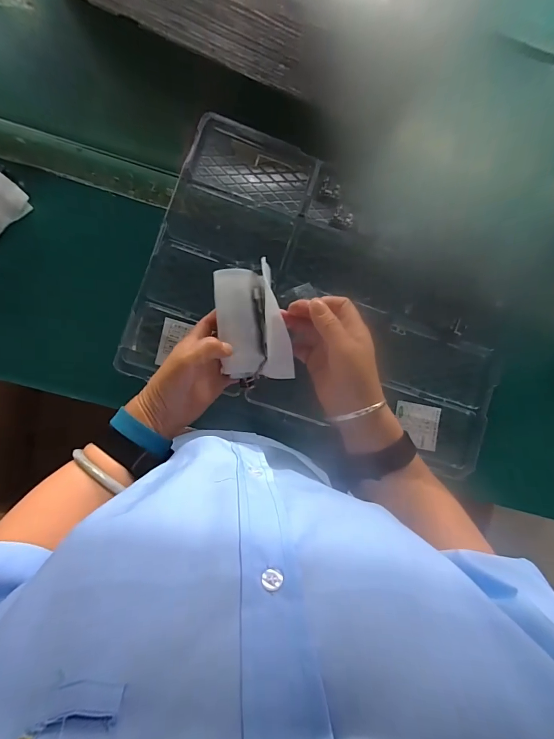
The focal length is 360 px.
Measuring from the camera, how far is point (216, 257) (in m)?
0.525

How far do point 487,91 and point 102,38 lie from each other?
725 mm

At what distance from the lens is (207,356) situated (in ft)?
1.143

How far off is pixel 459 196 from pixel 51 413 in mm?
1179

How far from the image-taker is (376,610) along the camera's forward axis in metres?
0.181

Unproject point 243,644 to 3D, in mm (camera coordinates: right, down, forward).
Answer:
(-15, 122, 158)

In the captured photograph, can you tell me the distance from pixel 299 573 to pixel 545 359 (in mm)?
759

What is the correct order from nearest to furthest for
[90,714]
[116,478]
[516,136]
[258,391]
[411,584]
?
[90,714] → [411,584] → [116,478] → [258,391] → [516,136]

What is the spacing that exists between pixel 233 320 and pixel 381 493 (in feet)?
0.741

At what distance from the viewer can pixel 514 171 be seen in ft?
2.383

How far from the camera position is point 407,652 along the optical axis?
0.541ft

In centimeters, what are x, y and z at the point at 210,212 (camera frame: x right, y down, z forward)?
(-9.9, -23.4, 53.3)

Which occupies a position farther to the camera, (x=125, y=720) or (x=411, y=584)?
(x=411, y=584)

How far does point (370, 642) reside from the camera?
0.165 metres

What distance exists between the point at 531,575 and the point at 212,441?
11.22 inches

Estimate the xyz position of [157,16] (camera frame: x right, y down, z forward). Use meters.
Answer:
(-0.173, -0.511, 0.516)

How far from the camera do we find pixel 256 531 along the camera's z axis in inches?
8.34

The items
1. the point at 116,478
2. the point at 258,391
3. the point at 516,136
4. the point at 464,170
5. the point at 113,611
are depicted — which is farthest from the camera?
the point at 464,170

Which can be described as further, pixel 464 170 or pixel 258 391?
pixel 464 170

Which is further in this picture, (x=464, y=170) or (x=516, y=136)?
(x=464, y=170)

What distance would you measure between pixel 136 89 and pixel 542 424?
990 millimetres

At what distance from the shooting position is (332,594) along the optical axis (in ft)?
0.606

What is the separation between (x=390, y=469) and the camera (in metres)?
0.329
